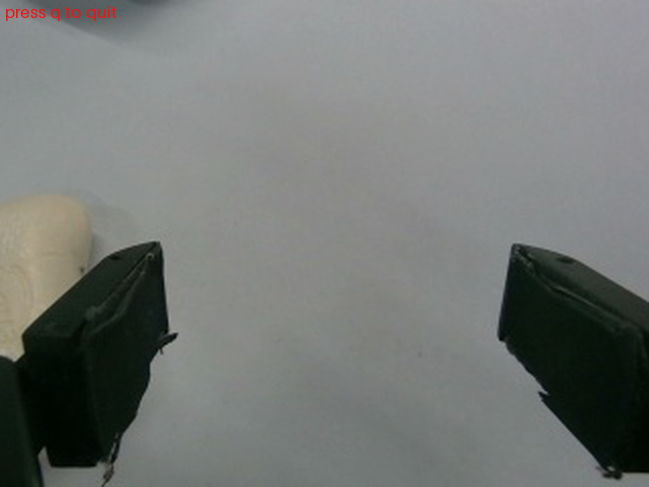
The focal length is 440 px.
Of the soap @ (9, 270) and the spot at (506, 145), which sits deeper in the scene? the spot at (506, 145)
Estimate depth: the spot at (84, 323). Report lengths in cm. around 6.4 cm
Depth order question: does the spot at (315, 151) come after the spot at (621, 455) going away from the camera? yes
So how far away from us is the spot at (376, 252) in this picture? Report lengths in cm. around 18.7 cm
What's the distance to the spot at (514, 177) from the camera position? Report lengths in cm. around 20.9 cm
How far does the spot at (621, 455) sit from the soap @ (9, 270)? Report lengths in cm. around 16.6 cm
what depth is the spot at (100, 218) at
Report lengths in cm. around 18.4 cm
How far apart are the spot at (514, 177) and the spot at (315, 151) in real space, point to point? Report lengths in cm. around 9.3 cm
